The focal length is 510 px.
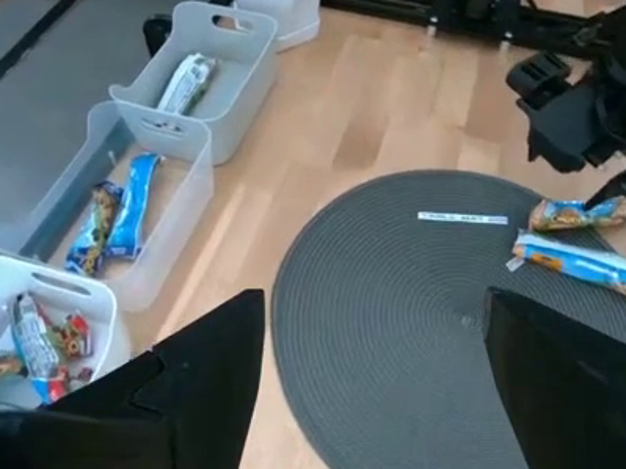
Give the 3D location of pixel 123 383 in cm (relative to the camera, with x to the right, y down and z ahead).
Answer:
(-2.5, 1.9, 6.7)

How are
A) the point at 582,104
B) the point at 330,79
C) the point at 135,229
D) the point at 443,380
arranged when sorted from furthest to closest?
the point at 330,79 > the point at 135,229 > the point at 443,380 > the point at 582,104

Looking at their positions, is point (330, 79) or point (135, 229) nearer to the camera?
point (135, 229)

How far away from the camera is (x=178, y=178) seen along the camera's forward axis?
57.7cm

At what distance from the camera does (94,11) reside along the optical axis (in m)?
2.137

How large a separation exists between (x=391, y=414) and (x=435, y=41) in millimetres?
538

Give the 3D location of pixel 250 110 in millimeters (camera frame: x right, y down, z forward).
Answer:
(-76, -150, 610)

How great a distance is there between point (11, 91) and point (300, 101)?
166.0cm

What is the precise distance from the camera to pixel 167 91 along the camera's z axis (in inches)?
24.63

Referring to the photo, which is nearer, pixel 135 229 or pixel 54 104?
pixel 135 229

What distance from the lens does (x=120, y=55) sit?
6.507 feet

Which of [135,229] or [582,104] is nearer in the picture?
[582,104]

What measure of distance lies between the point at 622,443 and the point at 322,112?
61.5cm

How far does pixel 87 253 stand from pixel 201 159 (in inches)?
5.74

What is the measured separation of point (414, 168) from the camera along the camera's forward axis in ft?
1.967

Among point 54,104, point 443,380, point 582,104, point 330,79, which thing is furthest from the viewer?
point 54,104

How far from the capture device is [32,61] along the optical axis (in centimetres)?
195.0

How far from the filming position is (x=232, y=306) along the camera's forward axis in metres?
0.097

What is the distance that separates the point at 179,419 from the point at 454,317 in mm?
458

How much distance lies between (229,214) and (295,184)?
0.084 metres

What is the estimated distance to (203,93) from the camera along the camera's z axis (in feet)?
2.114

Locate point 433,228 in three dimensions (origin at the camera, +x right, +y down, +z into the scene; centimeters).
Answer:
(13.1, -0.7, 55.1)

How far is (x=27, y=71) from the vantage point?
1914 mm
